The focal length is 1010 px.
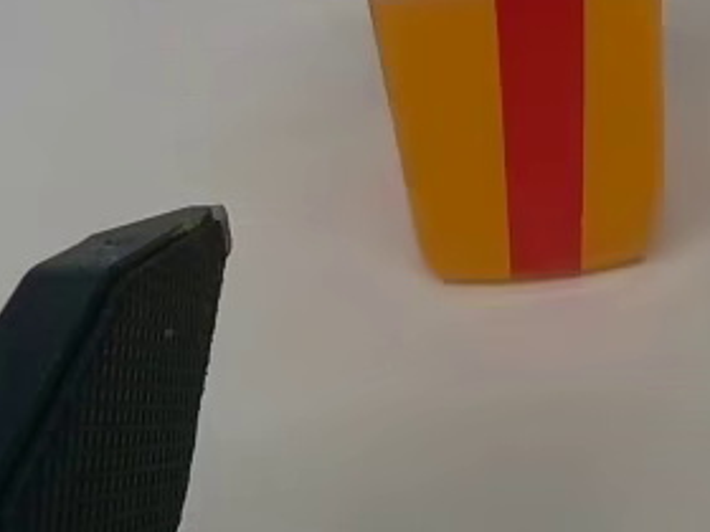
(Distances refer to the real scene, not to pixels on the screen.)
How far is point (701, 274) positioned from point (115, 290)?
0.115 m

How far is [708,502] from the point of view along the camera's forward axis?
5.24 inches

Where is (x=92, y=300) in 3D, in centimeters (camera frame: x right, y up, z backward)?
(-1.9, -0.2, -7.7)

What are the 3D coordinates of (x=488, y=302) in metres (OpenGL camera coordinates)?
(0.023, -0.006, -0.170)

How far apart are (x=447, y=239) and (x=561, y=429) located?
0.120ft

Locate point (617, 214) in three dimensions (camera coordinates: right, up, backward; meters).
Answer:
(0.043, 0.008, -0.160)

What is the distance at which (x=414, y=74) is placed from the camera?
0.146 meters

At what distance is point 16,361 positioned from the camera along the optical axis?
7.2cm

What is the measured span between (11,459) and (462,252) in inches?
4.33

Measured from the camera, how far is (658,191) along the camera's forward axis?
0.160 metres

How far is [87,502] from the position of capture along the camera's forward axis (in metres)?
0.072

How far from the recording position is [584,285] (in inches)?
6.62

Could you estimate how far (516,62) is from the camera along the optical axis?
14.3 centimetres

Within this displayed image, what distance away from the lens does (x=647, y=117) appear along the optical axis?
0.491 ft

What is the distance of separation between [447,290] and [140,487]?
9.8cm

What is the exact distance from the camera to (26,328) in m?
0.075
